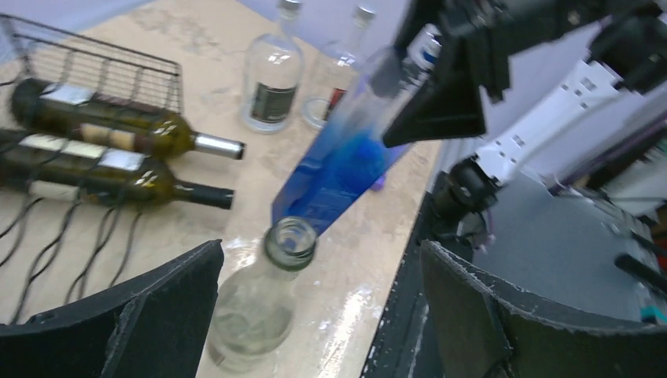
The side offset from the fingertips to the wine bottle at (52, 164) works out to 32.3 cm left.
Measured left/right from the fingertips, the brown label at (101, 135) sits 30.7 cm left.
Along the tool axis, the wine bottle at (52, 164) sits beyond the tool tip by 20.1 cm.
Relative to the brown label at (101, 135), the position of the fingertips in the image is lower.
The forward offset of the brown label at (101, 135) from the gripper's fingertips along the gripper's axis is 27.2 cm.
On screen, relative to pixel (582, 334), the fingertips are higher.
